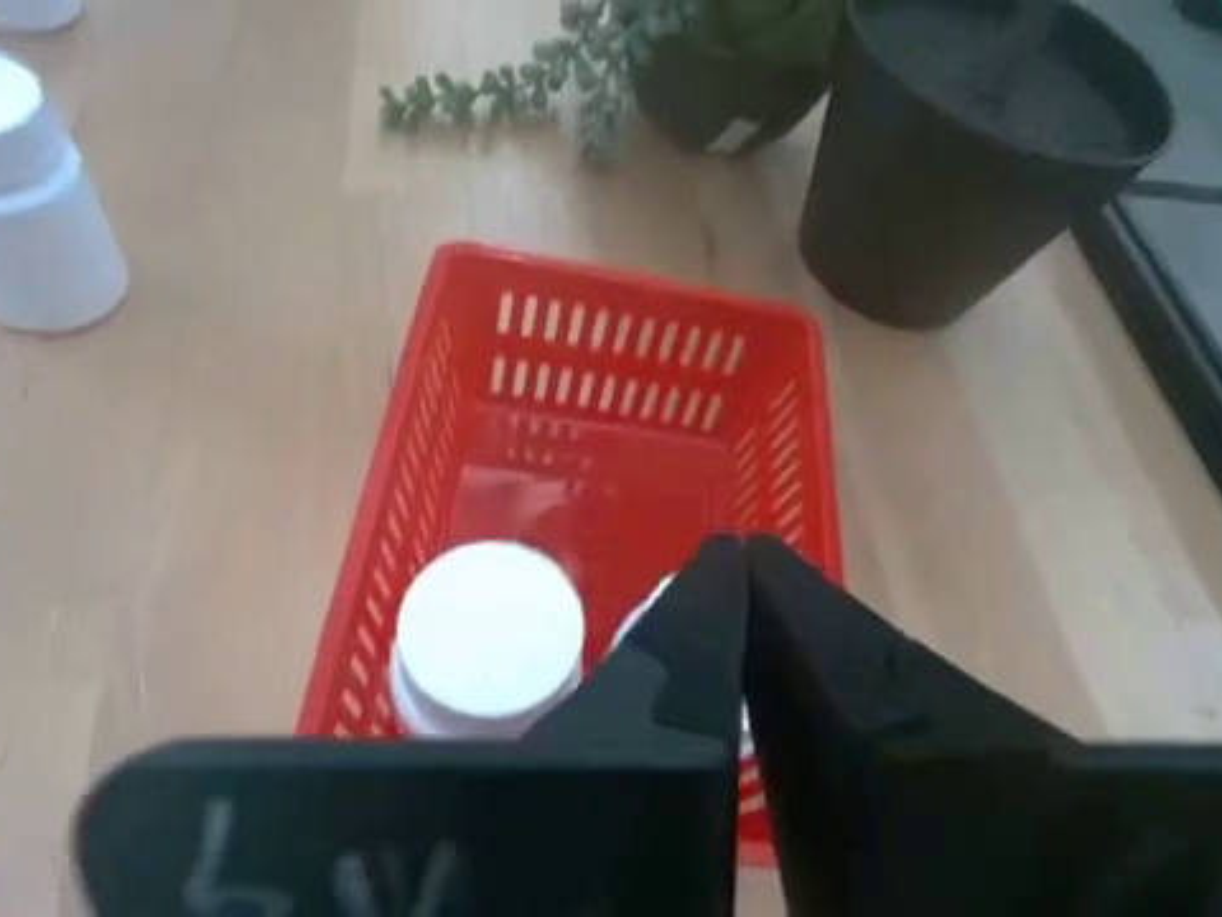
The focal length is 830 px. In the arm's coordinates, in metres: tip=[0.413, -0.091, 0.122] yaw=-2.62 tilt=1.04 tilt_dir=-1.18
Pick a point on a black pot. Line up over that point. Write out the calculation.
Black pot: at (940, 194)
Where the gripper would land: (588, 837)
Offset right in the image ≈ 0.096 m
Offset up in the image ≈ 0.186 m
Image right, in the arm's axes = (cos(yaw), sin(yaw)) = (cos(-2.62), sin(-2.62)) = (-0.867, -0.498)
Image up, in the arm's axes = (-sin(yaw), cos(yaw)) = (0.498, -0.867)
Move = offset right × image right + offset up × image up = 0.096 × (-0.867, -0.498) + 0.186 × (0.498, -0.867) = (0.009, -0.209) m
Target = tip + move = (0.413, -0.091) + (0.009, -0.209) = (0.422, -0.300) m
Length of the move = √(0.009² + (-0.209)²) = 0.209 m
Lined up to begin with (within 0.02 m)? 0.209 ≥ 0.02, so no
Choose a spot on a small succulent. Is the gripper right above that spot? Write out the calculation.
Small succulent: at (589, 59)
Where the gripper would land: (588, 837)
Offset right in the image ≈ -0.021 m
Offset up in the image ≈ 0.294 m
Image right, in the arm's axes = (cos(yaw), sin(yaw)) = (cos(-2.62), sin(-2.62)) = (-0.867, -0.498)
Image up, in the arm's axes = (-sin(yaw), cos(yaw)) = (0.498, -0.867)
Move = offset right × image right + offset up × image up = -0.021 × (-0.867, -0.498) + 0.294 × (0.498, -0.867) = (0.165, -0.244) m
Target = tip + move = (0.413, -0.091) + (0.165, -0.244) = (0.578, -0.335) m
Length of the move = √(0.165² + (-0.244)²) = 0.295 m
Lined up (within 0.02 m)? 0.295 ≥ 0.02, so no
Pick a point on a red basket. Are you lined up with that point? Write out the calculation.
Red basket: at (604, 424)
Where the gripper would land: (588, 837)
Offset right in the image ≈ -0.003 m
Offset up in the image ≈ 0.126 m
Image right, in the arm's axes = (cos(yaw), sin(yaw)) = (cos(-2.62), sin(-2.62)) = (-0.867, -0.498)
Image up, in the arm's axes = (-sin(yaw), cos(yaw)) = (0.498, -0.867)
Move = offset right × image right + offset up × image up = -0.003 × (-0.867, -0.498) + 0.126 × (0.498, -0.867) = (0.065, -0.108) m
Target = tip + move = (0.413, -0.091) + (0.065, -0.108) = (0.478, -0.199) m
Length of the move = √(0.065² + (-0.108)²) = 0.126 m
Lined up (within 0.02 m)? 0.126 ≥ 0.02, so no
